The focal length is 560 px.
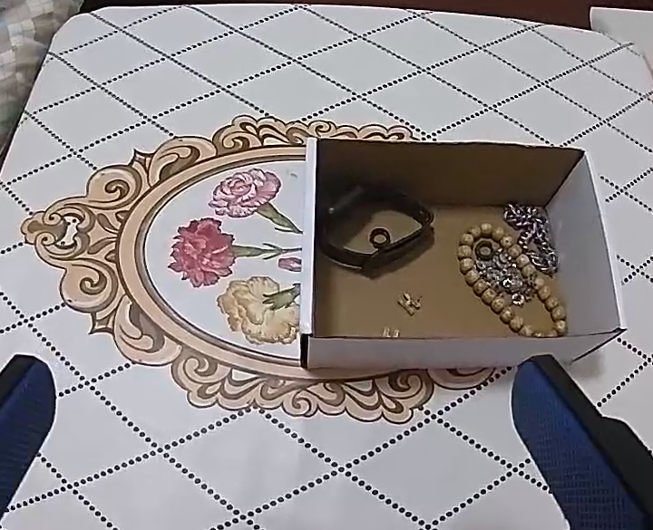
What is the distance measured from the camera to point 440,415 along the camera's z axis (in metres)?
0.326

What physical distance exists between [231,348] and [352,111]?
200 mm

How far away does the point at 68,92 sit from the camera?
0.409 metres

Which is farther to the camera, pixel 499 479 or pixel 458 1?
pixel 458 1

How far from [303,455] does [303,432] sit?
1.4 cm

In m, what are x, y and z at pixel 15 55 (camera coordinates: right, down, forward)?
(-0.289, -0.190, 0.432)

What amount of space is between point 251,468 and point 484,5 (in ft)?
3.708

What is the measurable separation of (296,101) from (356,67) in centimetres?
6.1

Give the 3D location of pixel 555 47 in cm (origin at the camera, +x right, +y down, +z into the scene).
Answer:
(21.5, -19.2, 45.2)

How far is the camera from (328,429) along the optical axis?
0.320m

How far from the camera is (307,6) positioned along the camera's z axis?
0.456m

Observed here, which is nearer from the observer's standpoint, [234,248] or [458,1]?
[234,248]

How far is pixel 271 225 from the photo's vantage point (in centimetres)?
37.1

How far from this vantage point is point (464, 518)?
30.1cm

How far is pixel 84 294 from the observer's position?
13.55 inches

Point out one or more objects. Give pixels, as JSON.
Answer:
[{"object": "silver chain", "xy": [533, 229]}, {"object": "black watch-like band", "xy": [370, 234]}]

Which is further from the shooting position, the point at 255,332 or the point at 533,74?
the point at 533,74

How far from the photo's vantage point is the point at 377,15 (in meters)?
0.455
